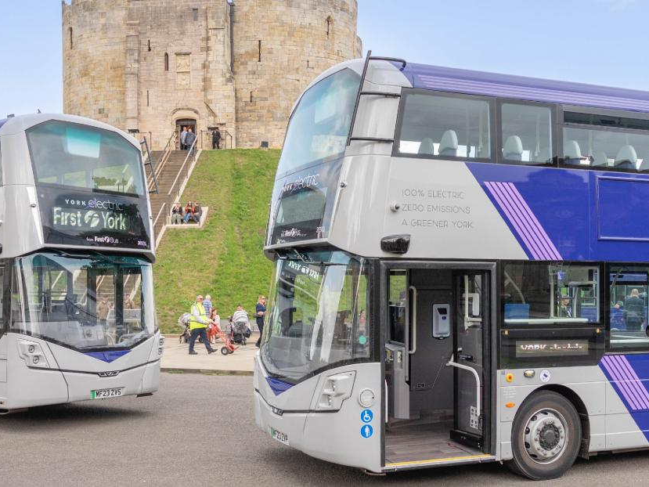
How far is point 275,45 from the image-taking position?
2219 inches

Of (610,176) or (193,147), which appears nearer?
(610,176)

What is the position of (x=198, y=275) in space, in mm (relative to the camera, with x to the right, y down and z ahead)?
(-4374, 1098, 28954)

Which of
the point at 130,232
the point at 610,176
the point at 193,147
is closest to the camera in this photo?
the point at 610,176

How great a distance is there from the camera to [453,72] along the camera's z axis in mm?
8181

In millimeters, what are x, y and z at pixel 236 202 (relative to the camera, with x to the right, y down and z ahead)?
(-3932, -1842, 37432)

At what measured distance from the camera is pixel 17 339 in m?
10.6

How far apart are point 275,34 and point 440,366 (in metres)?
49.8

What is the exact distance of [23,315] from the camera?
10.7 meters

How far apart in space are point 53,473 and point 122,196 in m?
4.61

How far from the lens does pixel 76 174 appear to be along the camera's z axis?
37.3 ft

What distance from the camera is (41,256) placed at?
35.6 ft

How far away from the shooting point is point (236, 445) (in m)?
9.55

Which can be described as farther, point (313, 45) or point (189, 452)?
point (313, 45)

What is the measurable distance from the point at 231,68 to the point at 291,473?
50811 mm

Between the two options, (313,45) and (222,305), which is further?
(313,45)

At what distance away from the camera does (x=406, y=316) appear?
317 inches

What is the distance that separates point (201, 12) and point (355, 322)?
5040 cm

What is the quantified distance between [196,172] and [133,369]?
101 ft

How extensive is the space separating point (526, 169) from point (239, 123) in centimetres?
5015

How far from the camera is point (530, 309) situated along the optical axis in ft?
26.6

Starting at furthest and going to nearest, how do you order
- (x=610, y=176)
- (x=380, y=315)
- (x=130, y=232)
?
(x=130, y=232)
(x=610, y=176)
(x=380, y=315)

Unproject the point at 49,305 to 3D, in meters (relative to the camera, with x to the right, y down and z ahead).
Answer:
(-3.60, 0.81, 10.90)
